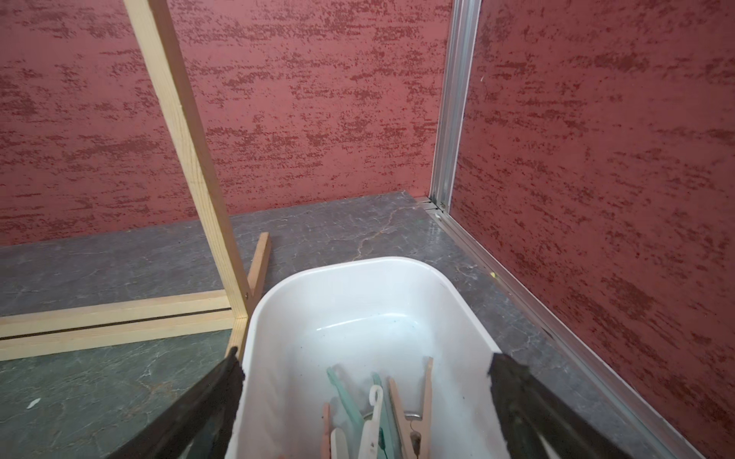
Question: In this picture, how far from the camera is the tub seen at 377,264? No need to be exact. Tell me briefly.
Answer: Estimated at 250mm.

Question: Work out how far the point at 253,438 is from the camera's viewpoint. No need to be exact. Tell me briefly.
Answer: That's 144mm.

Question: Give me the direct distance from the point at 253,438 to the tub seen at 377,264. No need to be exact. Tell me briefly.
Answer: It's about 150mm.

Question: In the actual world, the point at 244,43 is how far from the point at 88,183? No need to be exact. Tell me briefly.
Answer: The distance is about 320mm.

